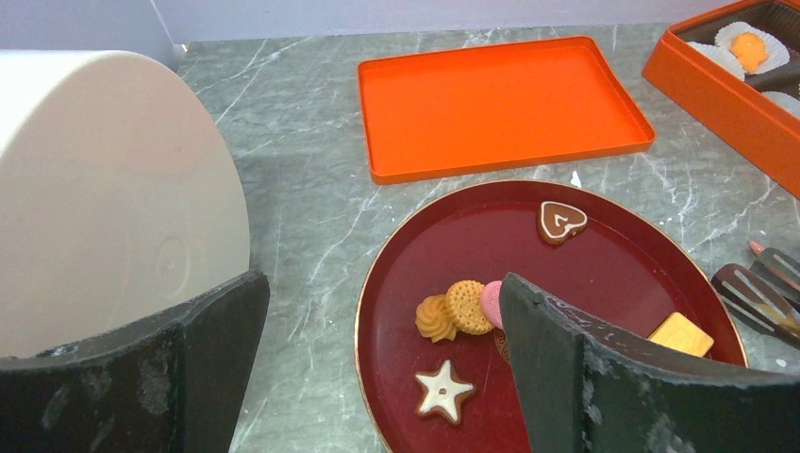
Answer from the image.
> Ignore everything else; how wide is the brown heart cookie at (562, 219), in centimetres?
4.4 cm.
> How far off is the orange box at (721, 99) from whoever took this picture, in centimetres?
44.1 cm.
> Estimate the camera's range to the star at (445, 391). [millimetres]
312 mm.
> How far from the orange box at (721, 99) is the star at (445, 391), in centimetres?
43.4 cm.
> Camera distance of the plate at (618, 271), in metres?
0.374 m.
